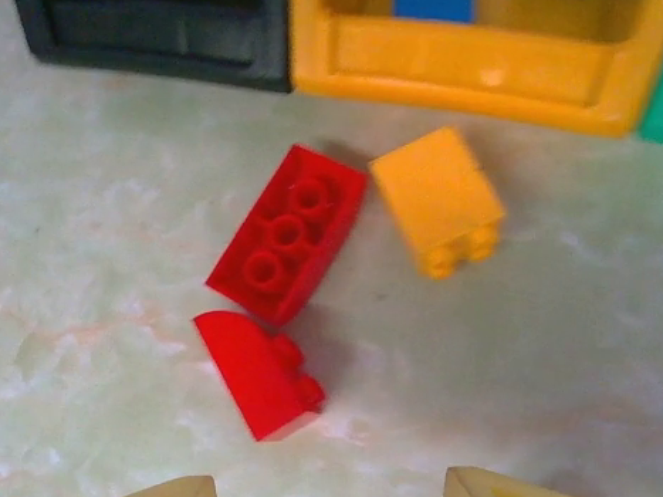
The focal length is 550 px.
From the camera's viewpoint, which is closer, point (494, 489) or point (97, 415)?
point (494, 489)

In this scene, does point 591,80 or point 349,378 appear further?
point 349,378

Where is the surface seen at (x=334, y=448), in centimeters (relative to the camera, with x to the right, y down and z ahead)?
(0.1, 7.3, 19.7)

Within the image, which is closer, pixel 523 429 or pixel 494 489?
pixel 494 489

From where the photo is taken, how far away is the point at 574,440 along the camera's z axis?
0.19 m

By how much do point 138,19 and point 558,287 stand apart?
19.1 centimetres

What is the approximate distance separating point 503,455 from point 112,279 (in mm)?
169

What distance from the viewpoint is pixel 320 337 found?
0.692ft

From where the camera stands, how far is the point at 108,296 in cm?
23.1

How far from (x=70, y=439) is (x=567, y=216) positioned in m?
0.21

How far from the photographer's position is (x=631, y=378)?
0.19 meters

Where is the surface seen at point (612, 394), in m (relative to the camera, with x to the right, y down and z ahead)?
(0.097, 0.050, 0.189)

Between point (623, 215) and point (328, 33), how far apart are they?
0.13m

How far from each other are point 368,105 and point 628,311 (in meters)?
0.13

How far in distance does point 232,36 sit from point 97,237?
104mm

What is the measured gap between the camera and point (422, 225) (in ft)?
0.61

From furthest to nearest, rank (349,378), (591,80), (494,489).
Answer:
(349,378), (591,80), (494,489)

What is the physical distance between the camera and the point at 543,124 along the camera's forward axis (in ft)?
0.64

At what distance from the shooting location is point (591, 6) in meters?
0.23

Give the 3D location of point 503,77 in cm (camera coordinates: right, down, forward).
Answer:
(5.8, -5.7, 19.1)

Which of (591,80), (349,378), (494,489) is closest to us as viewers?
(494,489)

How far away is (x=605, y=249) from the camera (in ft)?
0.67

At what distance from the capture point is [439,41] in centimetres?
19.2
